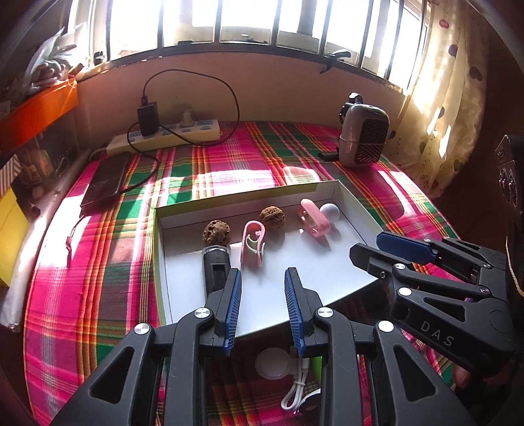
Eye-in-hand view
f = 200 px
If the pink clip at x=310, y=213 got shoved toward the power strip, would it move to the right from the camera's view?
no
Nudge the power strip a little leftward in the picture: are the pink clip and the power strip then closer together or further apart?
further apart
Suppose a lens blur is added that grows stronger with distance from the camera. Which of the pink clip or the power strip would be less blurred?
the pink clip
